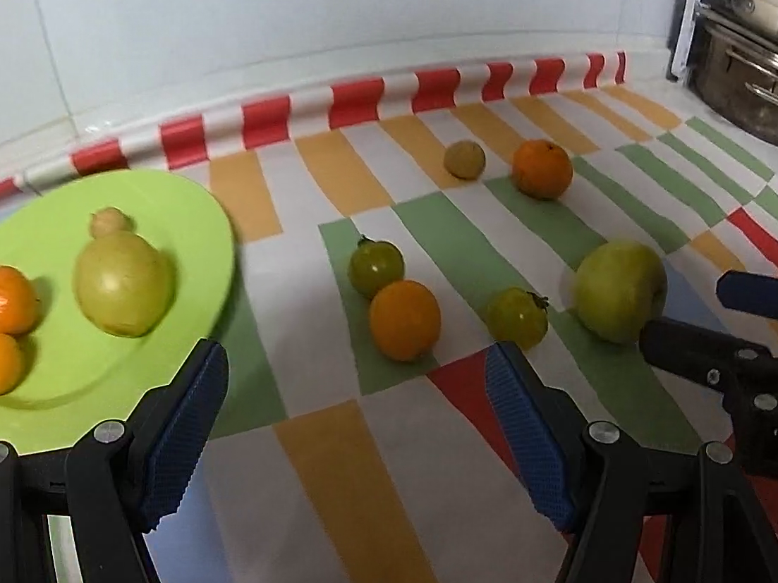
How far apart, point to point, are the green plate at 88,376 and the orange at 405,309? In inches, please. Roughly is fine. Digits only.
6
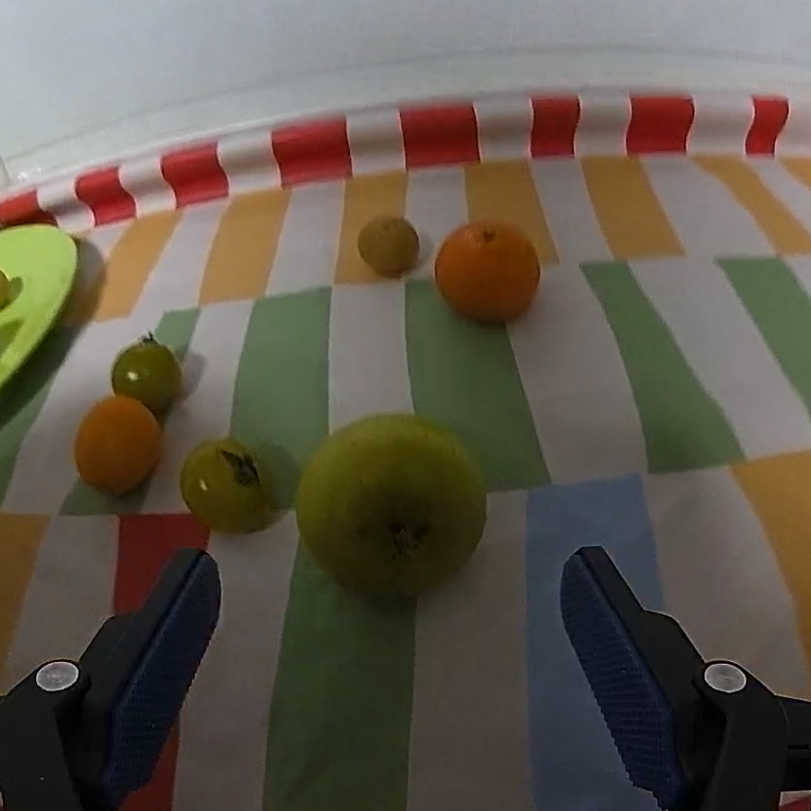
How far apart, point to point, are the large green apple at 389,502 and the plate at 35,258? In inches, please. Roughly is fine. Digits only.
12
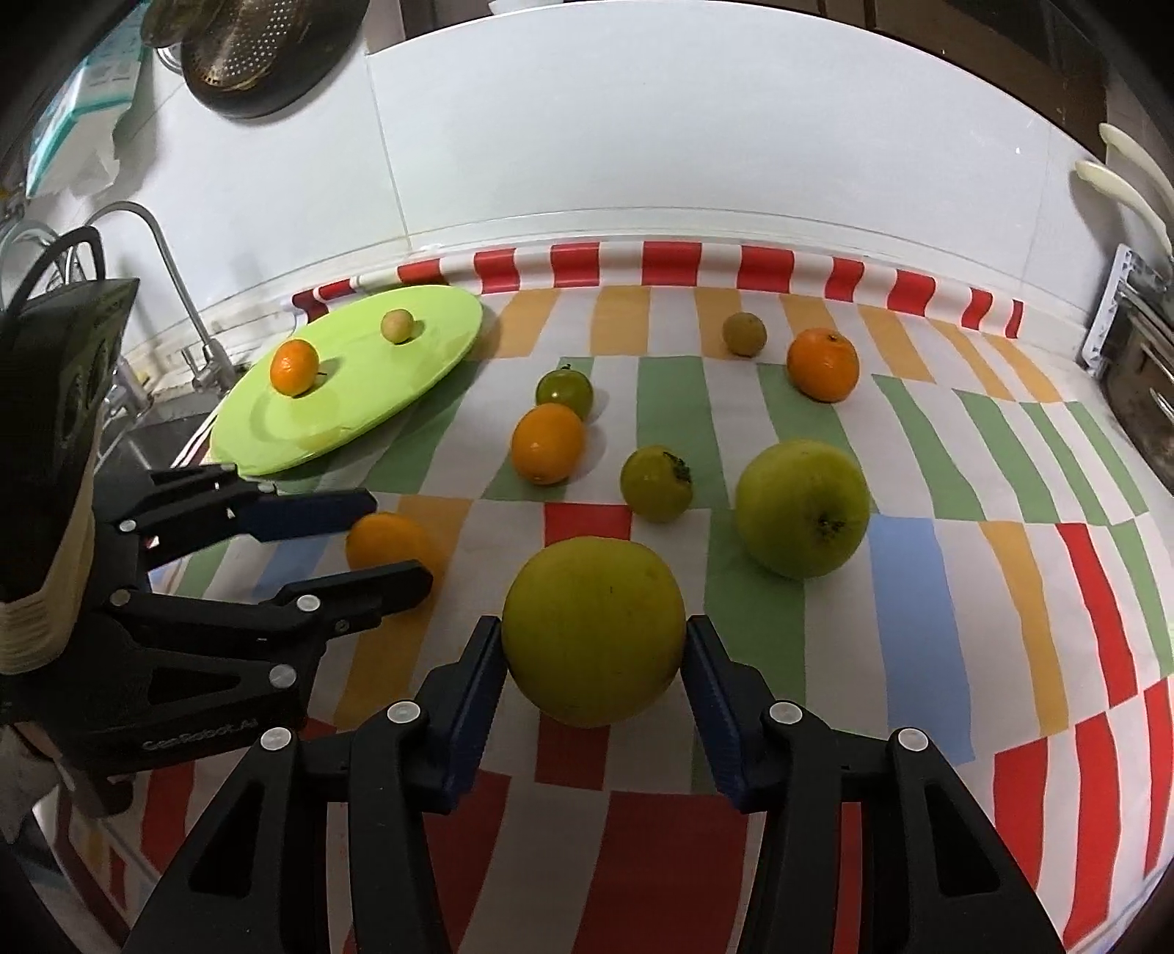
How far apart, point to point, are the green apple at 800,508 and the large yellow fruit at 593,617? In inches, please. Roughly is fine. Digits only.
3
